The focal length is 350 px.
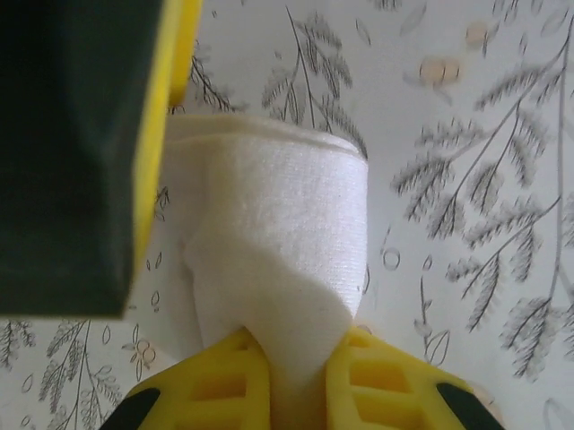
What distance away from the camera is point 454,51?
12.5cm

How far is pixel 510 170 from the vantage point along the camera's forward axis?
0.382 ft

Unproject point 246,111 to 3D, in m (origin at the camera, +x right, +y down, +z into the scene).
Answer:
(-0.017, -0.040, 0.134)

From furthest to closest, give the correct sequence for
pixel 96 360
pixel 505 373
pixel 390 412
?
pixel 96 360
pixel 505 373
pixel 390 412

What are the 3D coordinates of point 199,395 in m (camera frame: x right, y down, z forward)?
(-0.016, 0.032, 0.061)

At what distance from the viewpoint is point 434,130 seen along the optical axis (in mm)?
122

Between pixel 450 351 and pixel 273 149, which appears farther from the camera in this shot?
pixel 450 351

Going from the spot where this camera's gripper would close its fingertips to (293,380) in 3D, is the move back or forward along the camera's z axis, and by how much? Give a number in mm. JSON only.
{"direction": "back", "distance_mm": 20}

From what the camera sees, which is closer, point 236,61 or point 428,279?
point 428,279

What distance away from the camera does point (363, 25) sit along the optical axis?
131 mm

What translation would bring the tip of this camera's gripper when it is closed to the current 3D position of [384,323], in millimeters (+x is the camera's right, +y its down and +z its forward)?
(30, 2, 22)

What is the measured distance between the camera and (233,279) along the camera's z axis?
7.8 cm

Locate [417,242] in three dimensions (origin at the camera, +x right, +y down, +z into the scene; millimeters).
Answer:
(43, 9, 118)

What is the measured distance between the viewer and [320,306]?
0.251 ft

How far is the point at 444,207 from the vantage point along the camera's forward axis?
0.12 m

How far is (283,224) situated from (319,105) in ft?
0.22

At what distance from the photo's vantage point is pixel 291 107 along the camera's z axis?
0.430 feet

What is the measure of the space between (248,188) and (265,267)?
18mm

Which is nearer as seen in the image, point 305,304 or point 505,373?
point 305,304

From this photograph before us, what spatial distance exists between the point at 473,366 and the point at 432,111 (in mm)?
86

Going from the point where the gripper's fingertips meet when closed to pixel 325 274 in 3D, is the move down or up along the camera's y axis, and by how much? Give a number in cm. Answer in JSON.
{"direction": "up", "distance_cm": 2.1}

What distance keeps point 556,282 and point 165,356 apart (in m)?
0.13

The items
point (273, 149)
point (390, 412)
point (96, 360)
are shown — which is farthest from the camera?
point (96, 360)

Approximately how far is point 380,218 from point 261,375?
71 mm

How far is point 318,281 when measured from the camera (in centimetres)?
7.8

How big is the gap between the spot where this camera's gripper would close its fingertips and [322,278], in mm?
26
